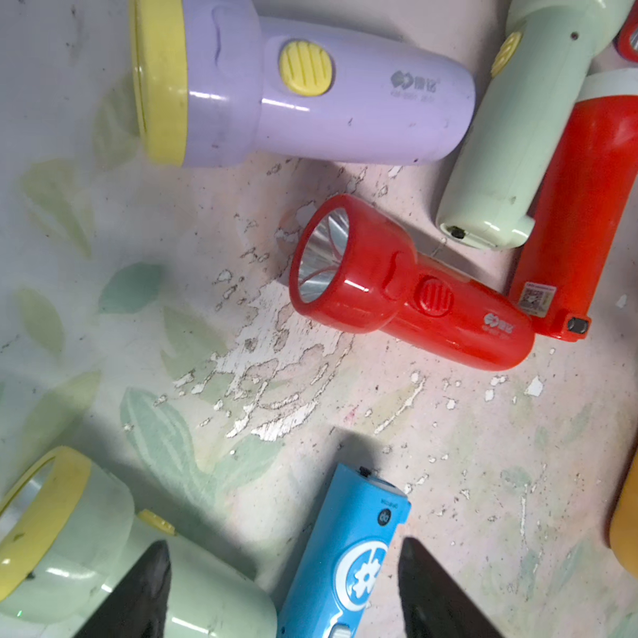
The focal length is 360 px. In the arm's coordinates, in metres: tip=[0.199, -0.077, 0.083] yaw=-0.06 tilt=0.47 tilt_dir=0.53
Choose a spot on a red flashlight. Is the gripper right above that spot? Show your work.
Red flashlight: at (364, 284)
Where the gripper would land: (221, 428)
Gap right in the picture ~ 0.042 m
Gap up in the picture ~ 0.062 m
Picture right, in the arm's axes = (cos(yaw), sin(yaw)) = (cos(-0.06), sin(-0.06)) = (0.998, -0.060)
Picture up, in the arm's axes = (-sin(yaw), cos(yaw)) = (0.060, 0.998)
Move = gap right * picture right + gap up * picture up = 0.042 * (0.998, -0.060) + 0.062 * (0.060, 0.998) = (0.046, 0.059) m
New position = tip + move = (0.199, -0.077) + (0.046, 0.059) = (0.245, -0.018) m
Length of the move = sqrt(0.046**2 + 0.059**2) = 0.075 m
Lined up (within 0.02 m)? 0.075 >= 0.02, so no
